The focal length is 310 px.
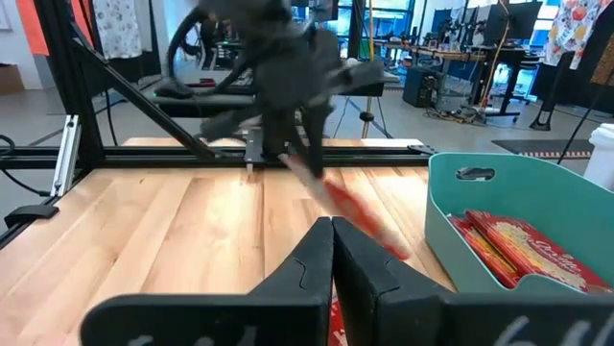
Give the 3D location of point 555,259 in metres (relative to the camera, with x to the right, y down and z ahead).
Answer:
(0.298, 0.101, 0.364)

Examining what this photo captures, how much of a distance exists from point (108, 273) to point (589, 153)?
4.022 m

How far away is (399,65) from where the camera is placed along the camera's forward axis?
188.57 inches

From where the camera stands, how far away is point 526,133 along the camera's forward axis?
3.463m

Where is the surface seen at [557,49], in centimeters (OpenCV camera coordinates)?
(293.5, -144.5, 356.1)

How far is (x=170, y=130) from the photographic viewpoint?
0.602 meters

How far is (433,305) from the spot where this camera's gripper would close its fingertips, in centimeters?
6.9

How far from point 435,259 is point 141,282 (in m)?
0.368

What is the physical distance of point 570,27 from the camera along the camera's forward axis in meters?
3.478

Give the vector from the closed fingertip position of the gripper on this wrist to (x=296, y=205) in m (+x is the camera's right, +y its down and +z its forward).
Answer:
(-0.024, 0.033, 0.415)

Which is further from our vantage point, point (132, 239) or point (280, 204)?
point (280, 204)

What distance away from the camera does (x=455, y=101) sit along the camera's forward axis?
3987 mm

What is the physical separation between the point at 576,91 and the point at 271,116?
488.0 centimetres

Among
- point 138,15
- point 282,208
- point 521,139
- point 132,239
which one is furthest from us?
point 138,15

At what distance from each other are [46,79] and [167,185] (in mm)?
4397

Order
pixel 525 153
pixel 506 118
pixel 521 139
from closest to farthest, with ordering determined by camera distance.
pixel 525 153, pixel 521 139, pixel 506 118

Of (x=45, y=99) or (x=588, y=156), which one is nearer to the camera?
(x=588, y=156)

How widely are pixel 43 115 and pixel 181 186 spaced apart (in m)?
3.670

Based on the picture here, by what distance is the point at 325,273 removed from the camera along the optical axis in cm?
6.6

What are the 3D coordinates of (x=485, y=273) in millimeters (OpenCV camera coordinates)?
(171, 93, 291)

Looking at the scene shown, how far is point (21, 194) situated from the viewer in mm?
523

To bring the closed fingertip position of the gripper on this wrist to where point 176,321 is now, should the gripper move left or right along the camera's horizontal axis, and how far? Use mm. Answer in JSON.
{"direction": "left", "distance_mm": 25}

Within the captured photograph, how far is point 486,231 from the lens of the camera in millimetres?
395

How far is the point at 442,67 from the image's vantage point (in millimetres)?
3953

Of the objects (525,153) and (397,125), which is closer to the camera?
(525,153)

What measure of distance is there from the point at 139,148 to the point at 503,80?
433.7cm

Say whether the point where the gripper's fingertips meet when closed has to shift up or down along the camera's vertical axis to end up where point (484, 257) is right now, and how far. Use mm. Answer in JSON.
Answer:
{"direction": "down", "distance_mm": 80}
